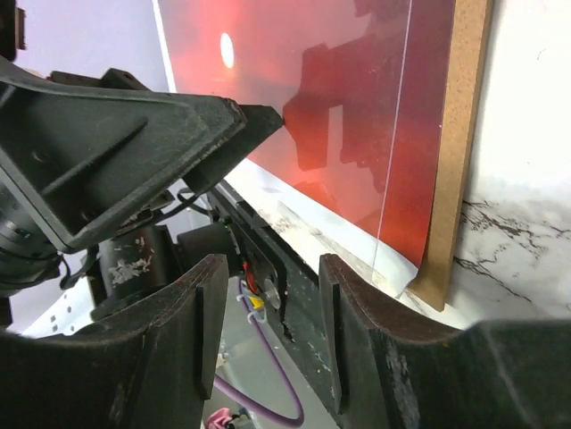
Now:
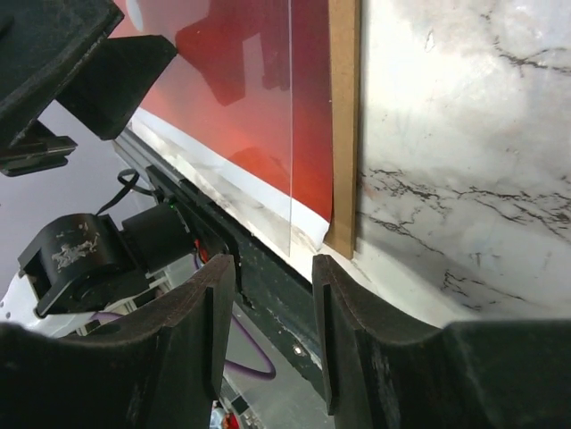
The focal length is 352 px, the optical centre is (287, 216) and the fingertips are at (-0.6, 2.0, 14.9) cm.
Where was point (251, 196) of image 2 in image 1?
[310, 222]
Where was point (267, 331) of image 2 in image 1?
[304, 368]
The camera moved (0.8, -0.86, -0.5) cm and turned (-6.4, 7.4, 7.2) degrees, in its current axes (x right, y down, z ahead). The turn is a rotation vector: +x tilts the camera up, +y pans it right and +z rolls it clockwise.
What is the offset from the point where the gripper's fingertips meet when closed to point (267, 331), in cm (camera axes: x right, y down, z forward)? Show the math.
Match in image 1: (304, 368)
Lens distortion: small
Without the rotation = (304, 368) rotated by (6.4, -7.4, -7.2) degrees = (275, 323)
Disparity in x = 275 - 267 = 8 px, too small to triangulate
Depth by eye ≈ 34.4 cm
Right of the camera = (x - centre x) × depth / focal length = (267 - 287) × 34.4 / 352 = -2.0 cm
Down from the camera = (y - centre y) × depth / focal length = (331 - 216) × 34.4 / 352 = 11.2 cm
From the fingertips = (right, down, depth) - fingertips = (-2.0, 11.2, 34.4) - (-0.6, 2.0, 14.9) = (-1.4, 9.2, 19.5) cm
Between the fingers? no
